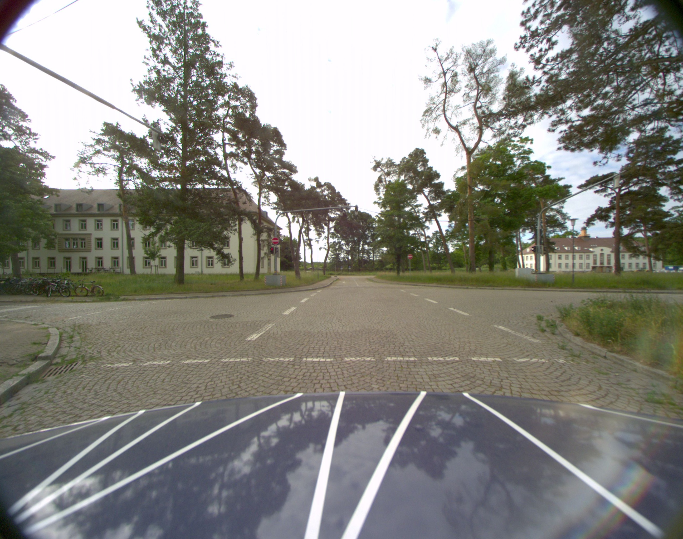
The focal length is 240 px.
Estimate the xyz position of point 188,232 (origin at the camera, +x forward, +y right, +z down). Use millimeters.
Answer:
(14769, -9525, -2451)

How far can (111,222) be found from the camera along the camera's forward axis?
44.2 metres

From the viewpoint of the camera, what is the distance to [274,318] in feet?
26.8

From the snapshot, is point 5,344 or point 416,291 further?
point 416,291

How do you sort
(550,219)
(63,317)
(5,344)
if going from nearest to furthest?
(5,344), (63,317), (550,219)

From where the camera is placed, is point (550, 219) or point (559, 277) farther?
point (550, 219)

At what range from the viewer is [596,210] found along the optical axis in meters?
28.1

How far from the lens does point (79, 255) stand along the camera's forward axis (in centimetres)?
4445

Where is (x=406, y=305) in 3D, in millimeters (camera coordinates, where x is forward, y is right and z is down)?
(11122, 2942, 1535)

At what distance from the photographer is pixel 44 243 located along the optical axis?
44642 mm

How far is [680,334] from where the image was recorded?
174 inches

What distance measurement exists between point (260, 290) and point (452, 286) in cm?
1731

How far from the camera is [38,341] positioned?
582 centimetres

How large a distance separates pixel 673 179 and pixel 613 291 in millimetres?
17582

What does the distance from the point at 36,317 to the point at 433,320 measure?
14.5m

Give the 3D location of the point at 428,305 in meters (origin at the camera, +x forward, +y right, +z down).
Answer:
(10.98, 3.92, 1.54)

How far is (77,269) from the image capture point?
44507 mm

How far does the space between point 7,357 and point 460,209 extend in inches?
1136

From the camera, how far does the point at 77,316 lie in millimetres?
9183

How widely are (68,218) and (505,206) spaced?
7285 cm

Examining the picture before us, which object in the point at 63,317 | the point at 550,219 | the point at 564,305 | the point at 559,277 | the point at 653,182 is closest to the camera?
the point at 63,317

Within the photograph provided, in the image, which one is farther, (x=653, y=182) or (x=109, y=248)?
(x=109, y=248)

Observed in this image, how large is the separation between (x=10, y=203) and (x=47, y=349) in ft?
68.0
